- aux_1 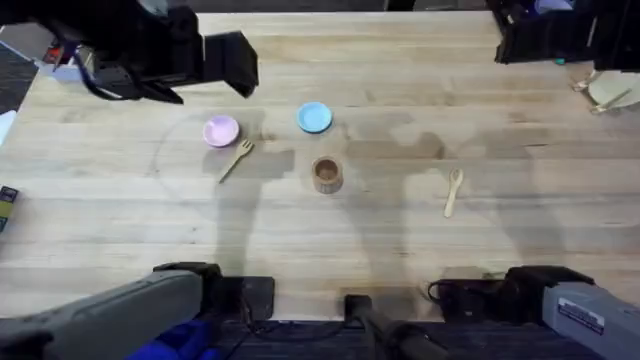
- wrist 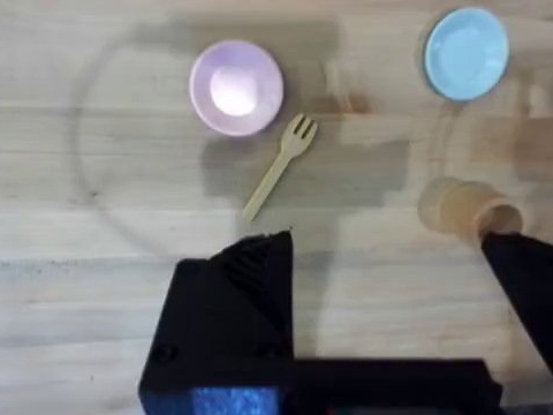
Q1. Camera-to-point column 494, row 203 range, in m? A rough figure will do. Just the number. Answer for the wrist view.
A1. 0.37

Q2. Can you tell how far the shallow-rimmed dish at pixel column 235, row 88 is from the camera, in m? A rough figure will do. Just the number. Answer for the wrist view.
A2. 0.37

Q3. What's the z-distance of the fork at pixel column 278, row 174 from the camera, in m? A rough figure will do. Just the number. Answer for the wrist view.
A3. 0.40

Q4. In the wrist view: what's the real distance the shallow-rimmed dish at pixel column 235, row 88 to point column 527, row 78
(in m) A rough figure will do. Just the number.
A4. 0.28

